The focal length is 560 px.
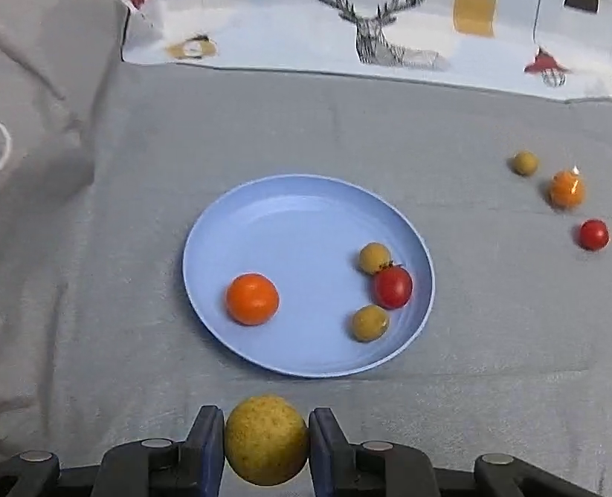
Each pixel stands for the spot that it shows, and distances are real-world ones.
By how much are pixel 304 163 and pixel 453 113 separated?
0.203 meters

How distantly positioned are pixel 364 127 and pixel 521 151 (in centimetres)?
17.3

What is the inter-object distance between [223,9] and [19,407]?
59.3cm

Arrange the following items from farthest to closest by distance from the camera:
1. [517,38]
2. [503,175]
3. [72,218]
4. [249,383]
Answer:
[517,38], [503,175], [72,218], [249,383]

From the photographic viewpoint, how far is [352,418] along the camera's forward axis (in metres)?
0.372

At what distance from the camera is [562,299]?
458mm

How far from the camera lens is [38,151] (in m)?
0.365

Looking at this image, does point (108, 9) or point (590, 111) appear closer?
point (108, 9)

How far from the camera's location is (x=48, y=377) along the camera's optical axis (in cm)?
35.2

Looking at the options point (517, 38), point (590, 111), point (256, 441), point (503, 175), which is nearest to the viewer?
point (256, 441)

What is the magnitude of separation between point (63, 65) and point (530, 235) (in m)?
0.450

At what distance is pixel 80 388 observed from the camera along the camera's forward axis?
364 mm

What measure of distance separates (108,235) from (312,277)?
18.1 centimetres

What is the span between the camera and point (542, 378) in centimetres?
40.4

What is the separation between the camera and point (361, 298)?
433 millimetres

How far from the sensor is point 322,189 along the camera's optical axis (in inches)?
19.15

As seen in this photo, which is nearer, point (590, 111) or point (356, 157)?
point (356, 157)

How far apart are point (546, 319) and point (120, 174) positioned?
41.2 centimetres

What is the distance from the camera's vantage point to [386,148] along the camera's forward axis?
56.4 cm

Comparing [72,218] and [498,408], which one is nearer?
[498,408]

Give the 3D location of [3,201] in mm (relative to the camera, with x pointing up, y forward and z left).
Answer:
(34, 323, 197)

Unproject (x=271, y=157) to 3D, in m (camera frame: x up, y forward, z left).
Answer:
(0.089, 0.538, 0.034)

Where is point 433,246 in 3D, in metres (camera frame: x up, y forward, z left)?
(0.003, 0.485, -0.113)
